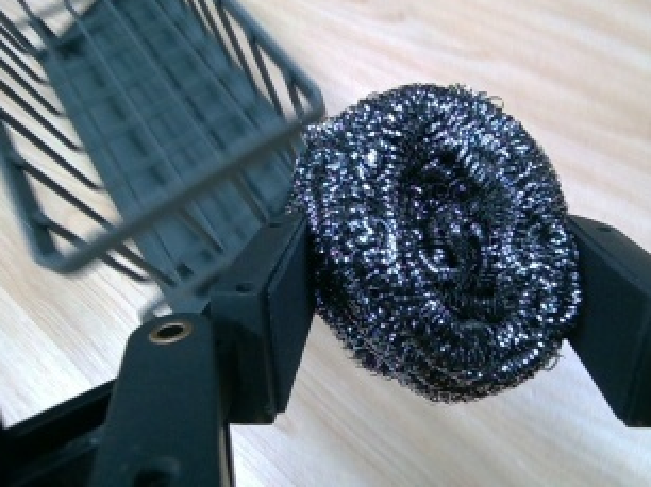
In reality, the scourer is 0.052 m wide.
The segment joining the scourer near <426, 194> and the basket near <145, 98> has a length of 0.249 m.
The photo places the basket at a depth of 0.274 m.
